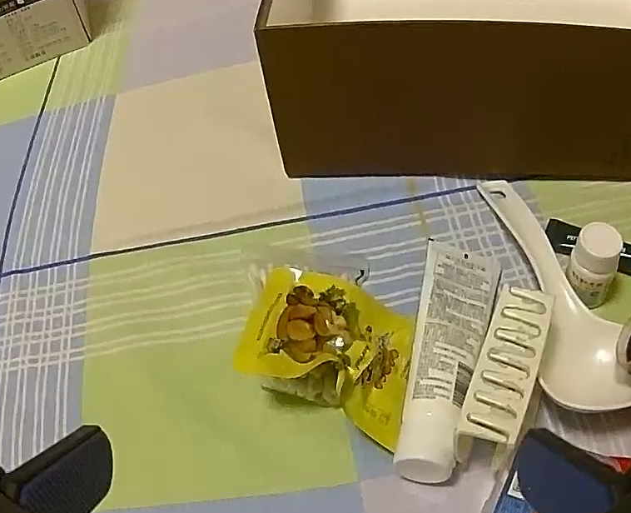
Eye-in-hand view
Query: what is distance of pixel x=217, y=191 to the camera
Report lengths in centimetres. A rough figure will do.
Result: 40 centimetres
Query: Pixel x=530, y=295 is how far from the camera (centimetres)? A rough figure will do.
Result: 28 centimetres
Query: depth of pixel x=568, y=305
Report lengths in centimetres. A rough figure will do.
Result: 31 centimetres
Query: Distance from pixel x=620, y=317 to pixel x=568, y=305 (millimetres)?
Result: 38 millimetres
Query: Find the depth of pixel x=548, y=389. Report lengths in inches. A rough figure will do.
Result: 11 inches
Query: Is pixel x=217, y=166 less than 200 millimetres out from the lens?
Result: No
